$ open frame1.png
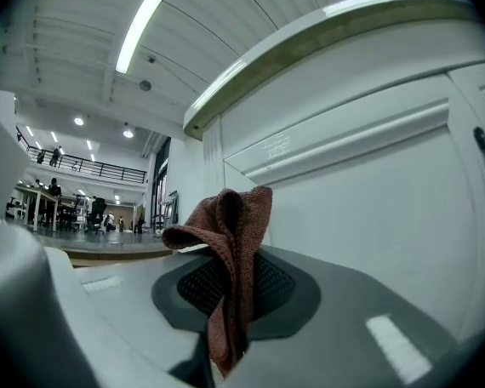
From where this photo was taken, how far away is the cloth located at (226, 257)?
0.085m
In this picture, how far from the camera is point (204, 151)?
0.207m
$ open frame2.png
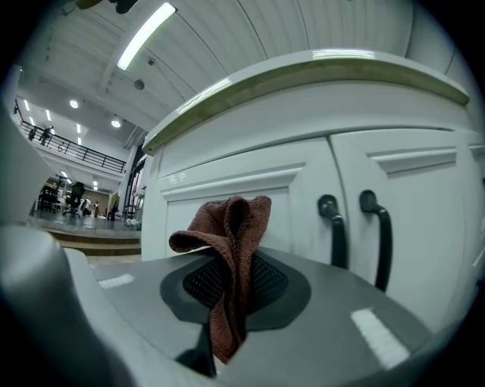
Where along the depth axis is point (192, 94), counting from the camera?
1.793m
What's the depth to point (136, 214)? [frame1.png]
4.895m
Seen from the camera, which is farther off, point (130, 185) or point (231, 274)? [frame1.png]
point (130, 185)
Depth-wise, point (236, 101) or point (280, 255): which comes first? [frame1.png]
point (280, 255)
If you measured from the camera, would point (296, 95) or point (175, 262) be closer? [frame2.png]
point (175, 262)
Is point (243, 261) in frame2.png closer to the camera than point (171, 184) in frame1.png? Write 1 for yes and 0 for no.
1
